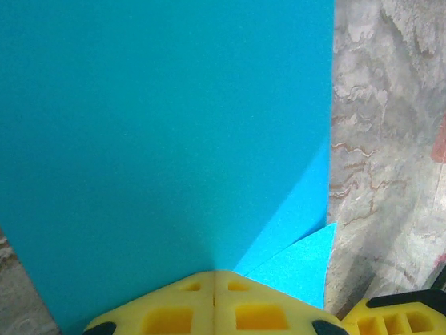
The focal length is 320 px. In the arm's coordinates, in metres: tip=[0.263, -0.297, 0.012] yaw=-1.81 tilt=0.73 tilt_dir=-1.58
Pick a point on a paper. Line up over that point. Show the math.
Paper: pixel (139, 121)
Going straight down, the gripper lands at: (209, 287)
Offset right in the picture ≈ -0.021 m
Offset up in the picture ≈ 0.051 m
Picture right, in the arm's axes = (cos(yaw), sin(yaw)) = (cos(-1.81), sin(-1.81)) = (-0.237, -0.972)
Picture up, in the arm's axes = (-sin(yaw), cos(yaw)) = (0.972, -0.237)
Move = offset right * picture right + offset up * picture up = -0.021 * (-0.237, -0.972) + 0.051 * (0.972, -0.237) = (0.055, 0.008) m
Target = tip + move = (0.263, -0.297) + (0.055, 0.008) = (0.318, -0.289) m
Distance to move = sqrt(0.055^2 + 0.008^2) = 0.056 m
Lined up before moving (within 0.02 m)? 0.056 >= 0.02, so no
